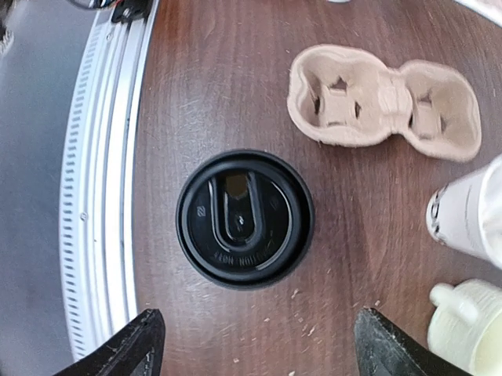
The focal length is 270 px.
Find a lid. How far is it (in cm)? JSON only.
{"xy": [245, 211], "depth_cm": 15.2}
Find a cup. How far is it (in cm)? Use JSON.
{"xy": [464, 334], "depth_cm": 16.7}
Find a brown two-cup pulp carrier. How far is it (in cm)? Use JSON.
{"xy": [347, 101], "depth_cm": 27.3}
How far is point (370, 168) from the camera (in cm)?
26.4
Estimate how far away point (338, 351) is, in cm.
24.3
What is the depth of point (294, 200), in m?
0.150
